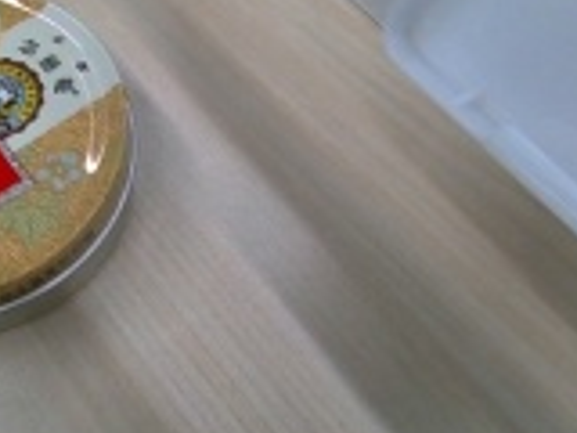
- distance from point [528, 48] to point [286, 214]?
A: 6.3 cm
B: 2.4 cm
C: 3.9 cm
- A
- What's the distance from my viewpoint to point [286, 214]?
A: 23.7 cm
B: 16.8 cm
- B
- How far is point [55, 153] from me, looking through this camera?
A: 26.3 cm
B: 49.2 cm
C: 14.1 cm
- C
